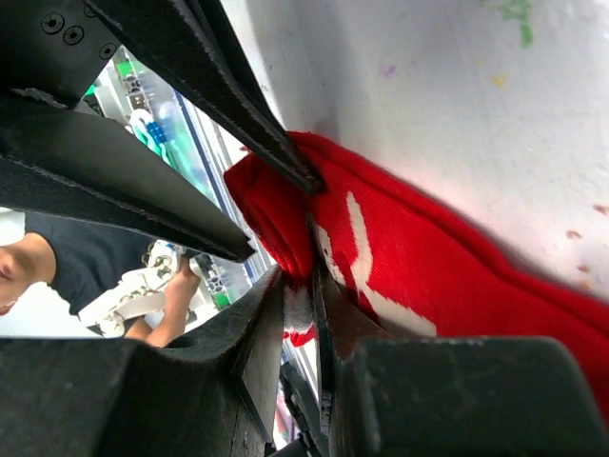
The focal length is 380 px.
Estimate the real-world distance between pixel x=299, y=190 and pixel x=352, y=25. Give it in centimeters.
Just about 5.8 centimeters.
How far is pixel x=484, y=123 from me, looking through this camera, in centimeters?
About 6.1 centimeters.
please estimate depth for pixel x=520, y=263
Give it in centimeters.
It's 6.6 centimeters away.
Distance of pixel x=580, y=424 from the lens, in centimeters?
It's about 3.0 centimeters away.
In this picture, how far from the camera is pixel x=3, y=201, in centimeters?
Estimated at 8.3 centimeters.
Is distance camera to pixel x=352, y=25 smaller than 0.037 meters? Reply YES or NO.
NO
